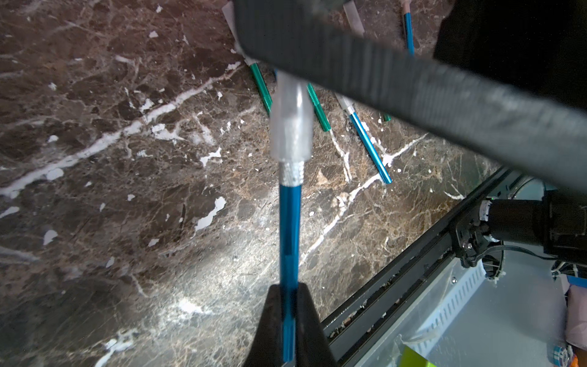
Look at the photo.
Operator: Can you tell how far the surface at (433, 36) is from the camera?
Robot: around 32.4 cm
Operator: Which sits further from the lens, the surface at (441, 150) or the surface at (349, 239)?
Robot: the surface at (441, 150)
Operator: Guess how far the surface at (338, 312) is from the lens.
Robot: around 21.8 cm
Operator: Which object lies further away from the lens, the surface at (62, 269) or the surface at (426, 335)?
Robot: the surface at (426, 335)
